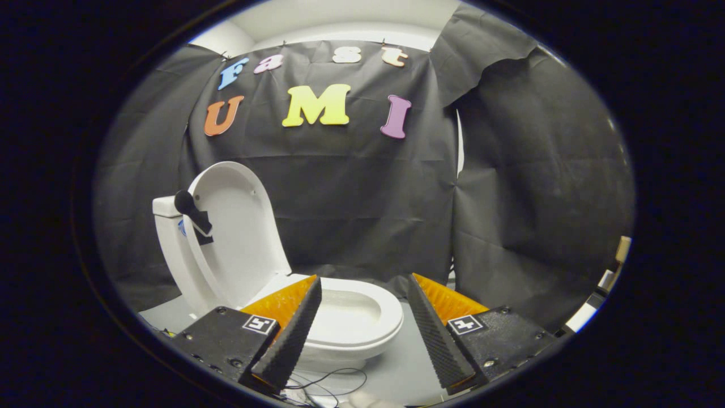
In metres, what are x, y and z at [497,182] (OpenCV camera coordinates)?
(0.529, -0.110, 0.600)

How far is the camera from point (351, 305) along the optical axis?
49.6 cm

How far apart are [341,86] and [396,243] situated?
1164 millimetres

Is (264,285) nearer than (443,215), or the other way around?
(264,285)

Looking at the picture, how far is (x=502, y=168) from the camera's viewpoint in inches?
22.15

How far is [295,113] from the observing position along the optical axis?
2.835ft

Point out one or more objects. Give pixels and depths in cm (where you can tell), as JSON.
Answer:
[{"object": "tank", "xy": [167, 207]}, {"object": "small white toilet", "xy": [340, 323], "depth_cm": 43.6}, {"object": "thin black cable", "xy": [323, 378]}]

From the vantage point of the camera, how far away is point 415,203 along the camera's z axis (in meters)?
1.060

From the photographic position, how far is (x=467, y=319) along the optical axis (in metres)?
0.067

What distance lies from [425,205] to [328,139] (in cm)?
70.6

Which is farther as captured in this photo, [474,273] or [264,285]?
[474,273]

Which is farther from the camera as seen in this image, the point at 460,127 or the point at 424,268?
the point at 424,268

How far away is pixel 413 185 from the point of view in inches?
41.34

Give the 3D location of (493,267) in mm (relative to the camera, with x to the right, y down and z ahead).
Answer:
(506, 282, 567)

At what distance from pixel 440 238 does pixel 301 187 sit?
88.1 centimetres

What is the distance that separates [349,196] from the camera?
1053mm

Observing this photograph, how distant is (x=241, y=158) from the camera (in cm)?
87.8

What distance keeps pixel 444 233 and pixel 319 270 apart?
844 millimetres
